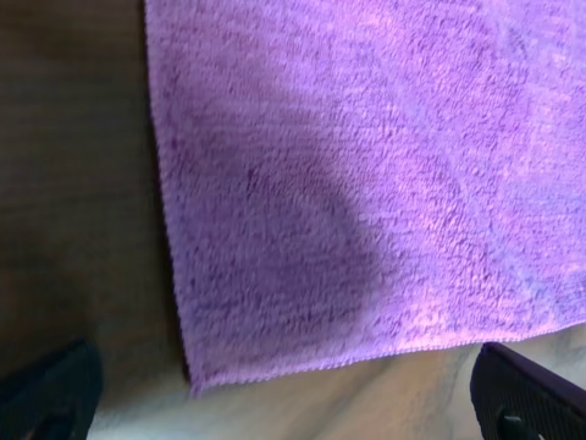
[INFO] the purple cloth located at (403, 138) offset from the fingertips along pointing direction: 7 centimeters.
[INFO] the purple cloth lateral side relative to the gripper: Right.
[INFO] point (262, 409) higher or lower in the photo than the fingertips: Lower.
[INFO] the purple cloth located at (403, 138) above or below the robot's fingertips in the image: Above.
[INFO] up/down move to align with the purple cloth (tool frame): Up 4 centimeters.
